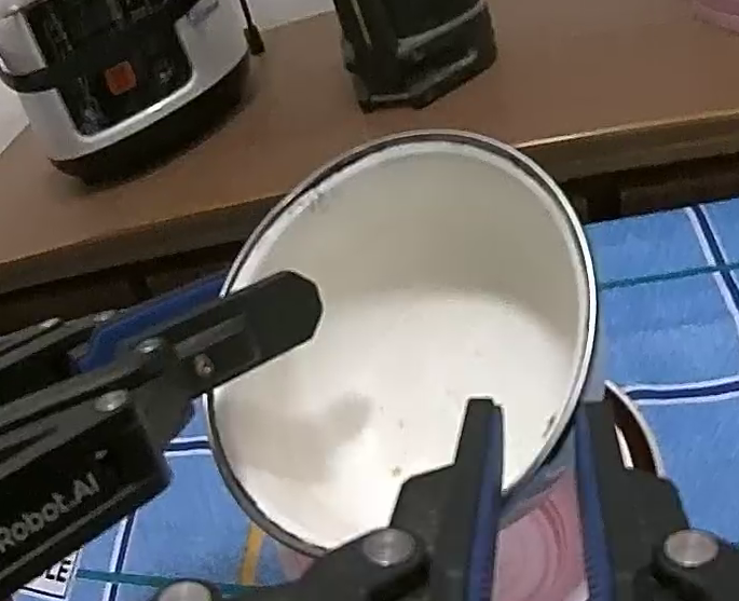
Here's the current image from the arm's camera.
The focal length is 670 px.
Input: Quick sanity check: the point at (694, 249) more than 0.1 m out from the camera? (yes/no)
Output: yes
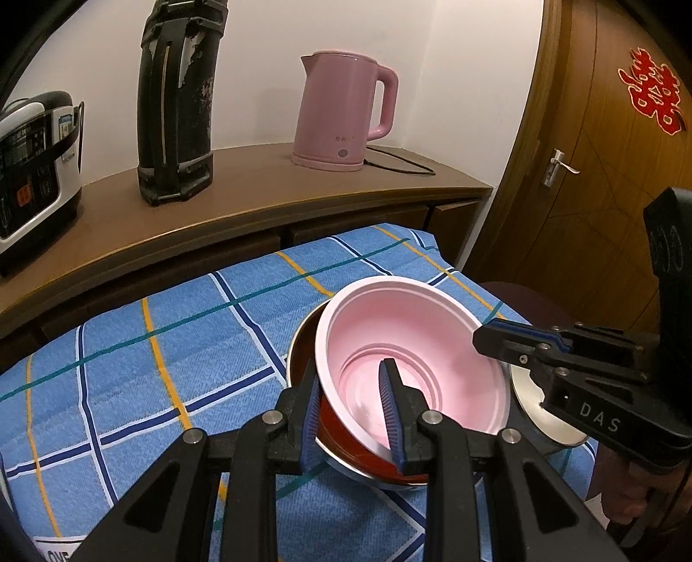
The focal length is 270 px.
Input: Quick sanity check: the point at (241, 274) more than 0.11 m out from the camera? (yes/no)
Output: yes
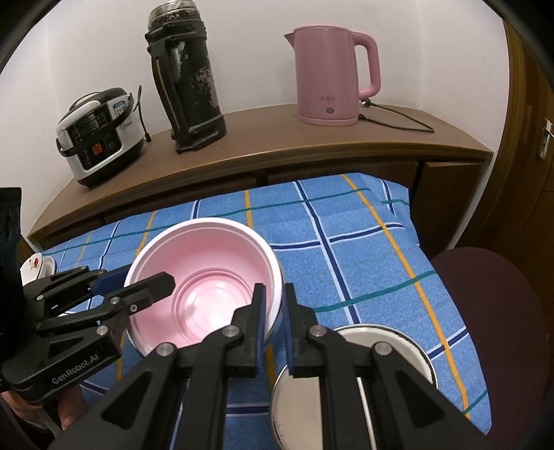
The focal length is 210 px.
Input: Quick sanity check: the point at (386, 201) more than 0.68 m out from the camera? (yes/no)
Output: no
